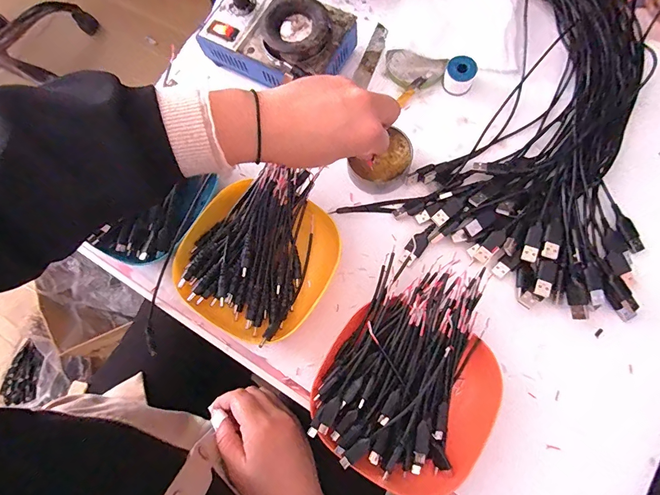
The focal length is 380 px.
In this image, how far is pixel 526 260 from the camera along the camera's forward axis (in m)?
0.339

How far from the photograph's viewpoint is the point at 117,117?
0.781ft

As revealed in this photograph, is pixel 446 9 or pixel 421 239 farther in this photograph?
pixel 446 9

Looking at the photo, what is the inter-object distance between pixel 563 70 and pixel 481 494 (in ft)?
1.344

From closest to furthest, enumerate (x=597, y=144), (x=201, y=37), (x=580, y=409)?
(x=580, y=409), (x=597, y=144), (x=201, y=37)

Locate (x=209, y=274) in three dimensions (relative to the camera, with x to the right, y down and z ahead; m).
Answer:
(-0.109, 0.024, 0.345)

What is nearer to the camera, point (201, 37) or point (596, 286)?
point (596, 286)

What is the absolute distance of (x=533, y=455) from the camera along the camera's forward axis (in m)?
0.315

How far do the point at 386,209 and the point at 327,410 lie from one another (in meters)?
0.193

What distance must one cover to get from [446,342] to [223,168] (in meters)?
0.217

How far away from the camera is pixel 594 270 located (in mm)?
327

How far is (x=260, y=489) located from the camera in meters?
0.321

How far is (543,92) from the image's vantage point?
392 millimetres

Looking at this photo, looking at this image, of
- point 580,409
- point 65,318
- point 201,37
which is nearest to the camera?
point 580,409

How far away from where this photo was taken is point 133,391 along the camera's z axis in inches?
16.96

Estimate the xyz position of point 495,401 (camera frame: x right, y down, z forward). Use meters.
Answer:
(0.130, 0.121, 0.299)

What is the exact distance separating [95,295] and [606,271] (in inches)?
29.36

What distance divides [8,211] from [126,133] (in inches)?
3.30

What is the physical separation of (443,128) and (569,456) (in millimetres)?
319

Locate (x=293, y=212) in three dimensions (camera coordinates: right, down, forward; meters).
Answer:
(-0.034, -0.033, 0.356)

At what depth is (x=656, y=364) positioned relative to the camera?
1.058ft

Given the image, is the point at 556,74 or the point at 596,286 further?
the point at 556,74

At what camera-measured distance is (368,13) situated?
0.444 meters
